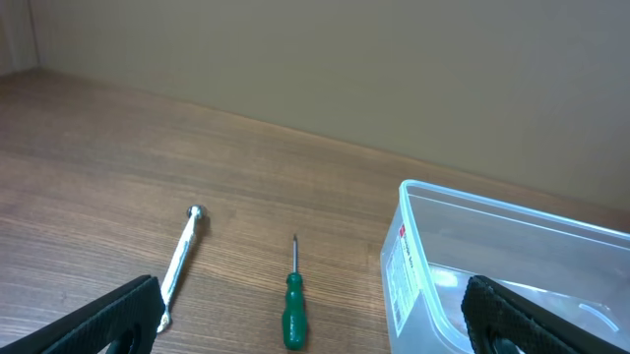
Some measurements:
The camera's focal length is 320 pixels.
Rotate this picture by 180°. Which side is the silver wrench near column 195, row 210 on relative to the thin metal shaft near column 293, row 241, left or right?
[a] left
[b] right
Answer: b
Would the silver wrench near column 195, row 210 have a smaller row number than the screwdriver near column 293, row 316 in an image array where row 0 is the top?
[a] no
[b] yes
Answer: b
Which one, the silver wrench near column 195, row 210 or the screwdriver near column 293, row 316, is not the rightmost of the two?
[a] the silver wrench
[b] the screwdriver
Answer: a
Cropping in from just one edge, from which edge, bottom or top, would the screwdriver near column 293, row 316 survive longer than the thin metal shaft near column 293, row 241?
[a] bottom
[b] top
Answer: b
